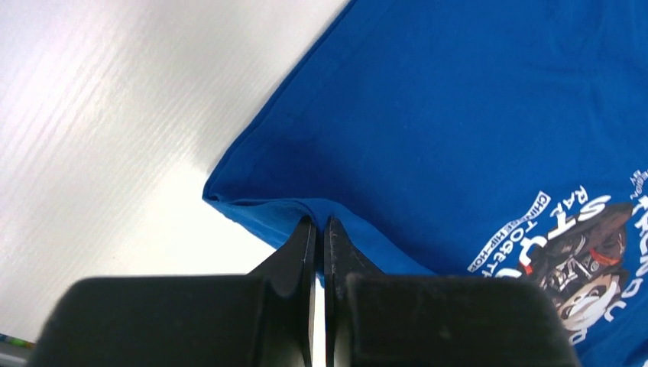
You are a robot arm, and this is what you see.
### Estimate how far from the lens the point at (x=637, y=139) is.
28.4 cm

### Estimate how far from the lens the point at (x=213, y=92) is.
18.7 cm

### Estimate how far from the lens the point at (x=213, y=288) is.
3.4 cm

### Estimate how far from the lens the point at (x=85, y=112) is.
17.6 cm

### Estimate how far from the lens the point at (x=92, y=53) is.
16.7 cm

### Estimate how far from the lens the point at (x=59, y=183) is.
18.7 cm

